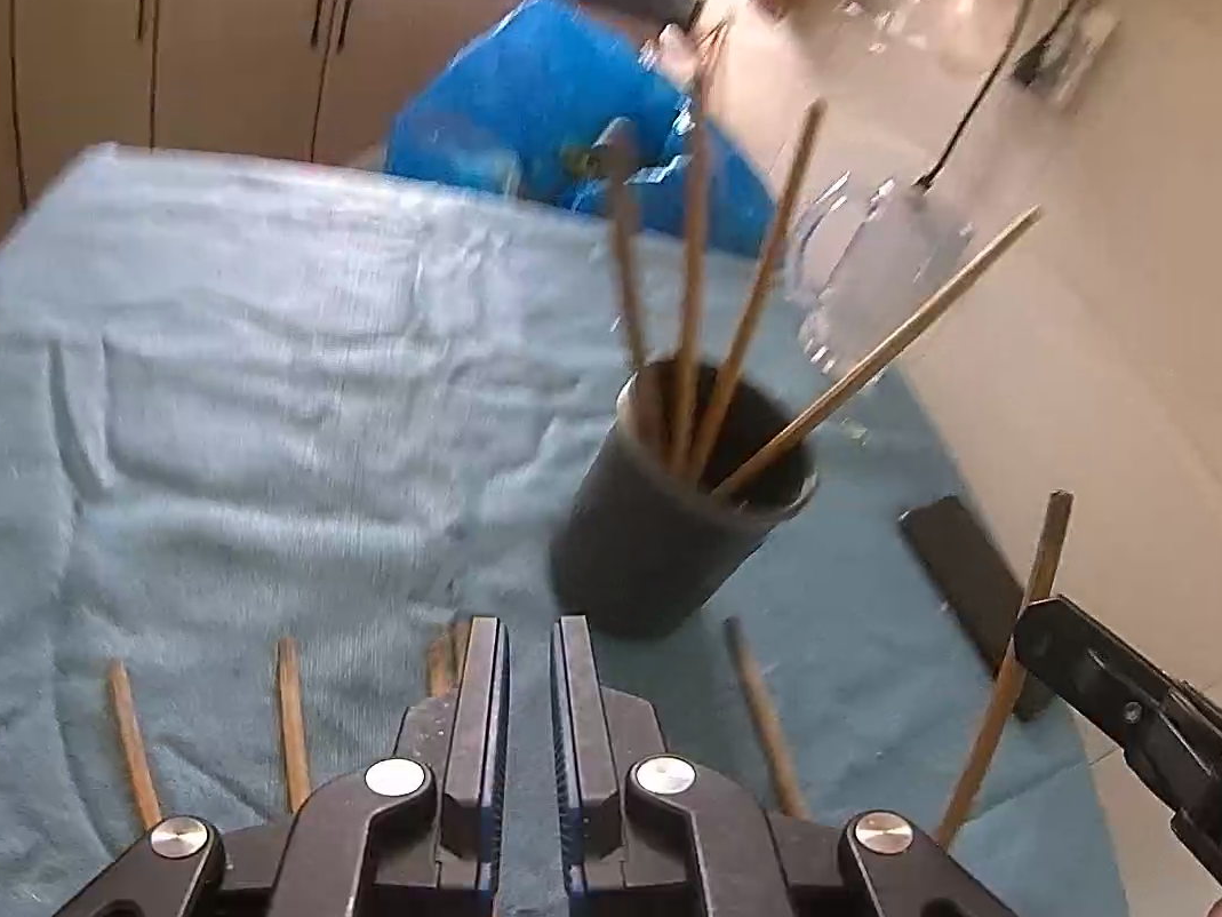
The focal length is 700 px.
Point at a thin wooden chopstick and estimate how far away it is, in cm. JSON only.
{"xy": [723, 396], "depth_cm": 27.5}
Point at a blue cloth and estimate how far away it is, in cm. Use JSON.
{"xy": [228, 406], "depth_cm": 32.1}
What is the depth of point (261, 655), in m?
0.245
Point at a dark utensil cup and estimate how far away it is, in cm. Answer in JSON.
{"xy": [640, 550], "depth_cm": 25.8}
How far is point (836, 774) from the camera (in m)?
0.276
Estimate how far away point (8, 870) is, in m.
0.155
